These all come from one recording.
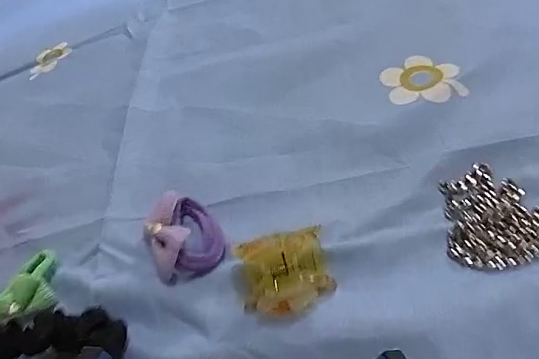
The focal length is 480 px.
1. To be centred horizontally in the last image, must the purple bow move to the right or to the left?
right
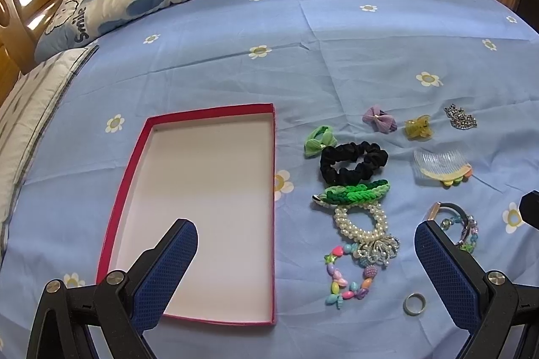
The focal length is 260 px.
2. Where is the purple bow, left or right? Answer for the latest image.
right
